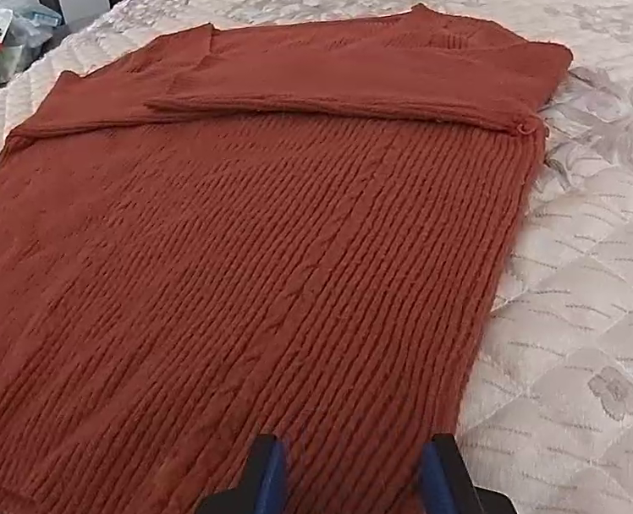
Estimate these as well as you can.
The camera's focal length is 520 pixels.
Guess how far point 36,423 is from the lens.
15.3 centimetres
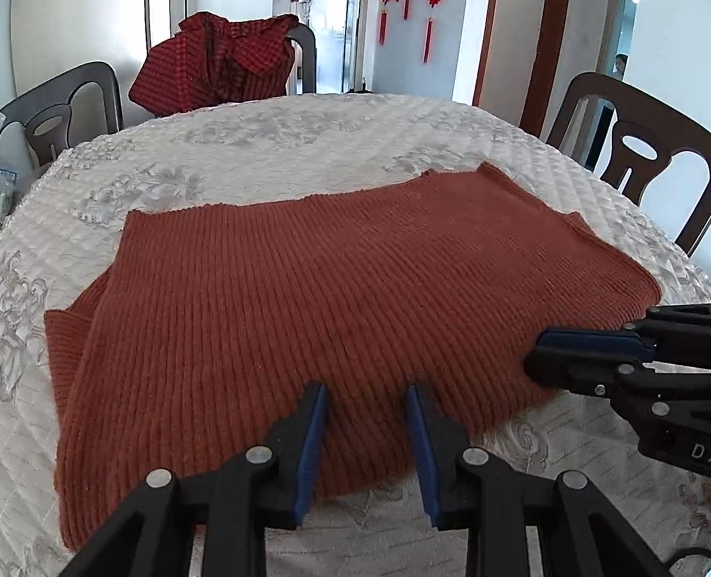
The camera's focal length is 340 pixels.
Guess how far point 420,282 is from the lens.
15.9 centimetres
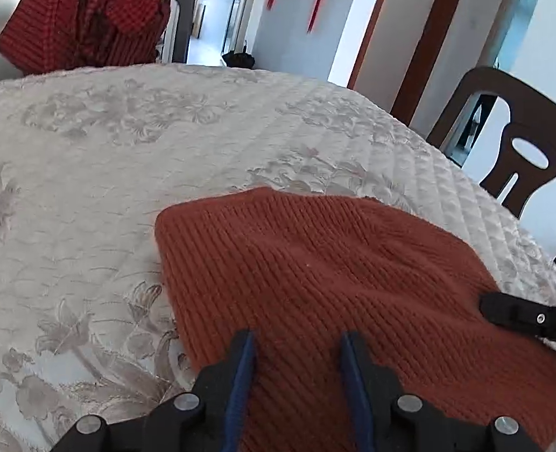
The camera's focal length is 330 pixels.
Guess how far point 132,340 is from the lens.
13.9 centimetres
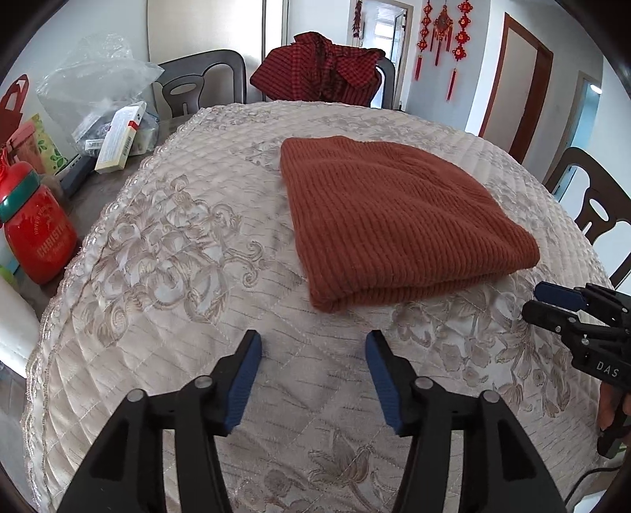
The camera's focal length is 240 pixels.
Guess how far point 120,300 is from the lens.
13.2 centimetres
